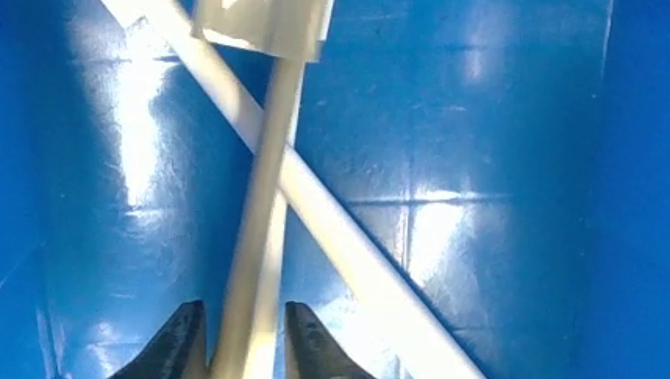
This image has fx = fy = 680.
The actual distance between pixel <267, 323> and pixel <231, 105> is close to 4.7 cm.
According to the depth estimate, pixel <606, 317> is 16.3 cm from the camera.
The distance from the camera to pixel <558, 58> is 15.2 cm.
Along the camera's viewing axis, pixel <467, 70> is 15.0 cm out.
